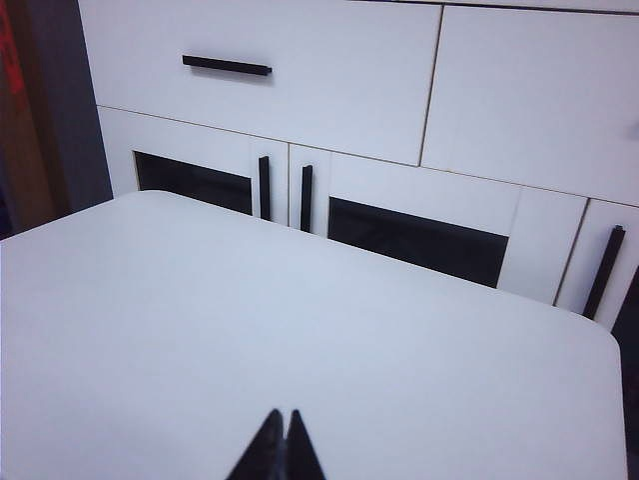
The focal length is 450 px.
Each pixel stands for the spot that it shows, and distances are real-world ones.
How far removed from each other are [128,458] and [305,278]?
278mm

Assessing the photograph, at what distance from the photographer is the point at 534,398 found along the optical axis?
0.402m

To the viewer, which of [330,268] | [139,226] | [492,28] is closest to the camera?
[492,28]

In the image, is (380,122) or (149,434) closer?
(149,434)

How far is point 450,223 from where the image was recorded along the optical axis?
0.611 metres

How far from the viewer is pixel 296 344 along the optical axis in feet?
1.471

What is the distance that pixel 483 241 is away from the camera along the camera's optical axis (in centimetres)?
60.2

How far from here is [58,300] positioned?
0.492 m

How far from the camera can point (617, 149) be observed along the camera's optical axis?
492 mm

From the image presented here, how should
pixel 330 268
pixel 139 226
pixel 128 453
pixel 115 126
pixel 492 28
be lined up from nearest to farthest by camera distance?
1. pixel 128 453
2. pixel 492 28
3. pixel 330 268
4. pixel 139 226
5. pixel 115 126

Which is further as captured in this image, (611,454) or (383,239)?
(383,239)

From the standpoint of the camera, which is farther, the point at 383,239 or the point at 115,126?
the point at 115,126

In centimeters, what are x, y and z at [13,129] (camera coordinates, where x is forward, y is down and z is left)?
(179.7, -43.0, 123.1)

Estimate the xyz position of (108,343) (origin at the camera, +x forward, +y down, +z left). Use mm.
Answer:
(436, 100, 207)

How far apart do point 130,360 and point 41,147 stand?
1.842 m

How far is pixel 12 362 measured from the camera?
40.8cm

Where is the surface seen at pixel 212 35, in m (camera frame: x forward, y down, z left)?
(0.660, -0.293, 0.164)

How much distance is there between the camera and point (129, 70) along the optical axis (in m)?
0.757

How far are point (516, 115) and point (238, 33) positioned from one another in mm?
389

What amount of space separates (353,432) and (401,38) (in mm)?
439

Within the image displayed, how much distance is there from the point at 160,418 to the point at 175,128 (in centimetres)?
53.2

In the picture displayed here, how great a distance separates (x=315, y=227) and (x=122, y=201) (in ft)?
1.023

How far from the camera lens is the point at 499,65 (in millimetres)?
510
